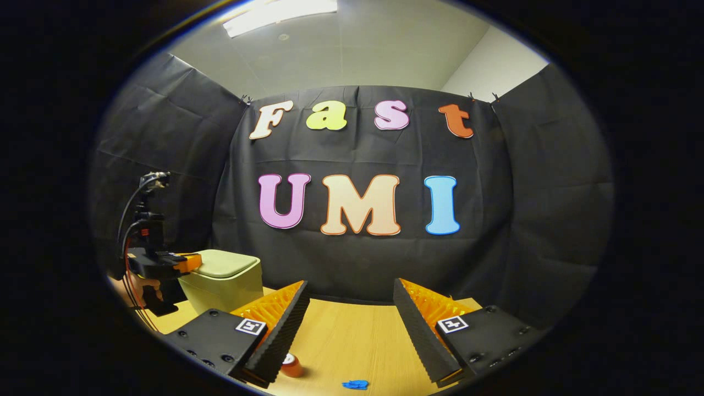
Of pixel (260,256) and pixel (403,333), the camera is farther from pixel (260,256).
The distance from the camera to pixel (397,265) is 29.8 inches.
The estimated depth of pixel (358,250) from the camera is 31.3 inches.
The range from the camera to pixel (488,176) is 27.5 inches.
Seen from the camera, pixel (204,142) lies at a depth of 28.6 inches.
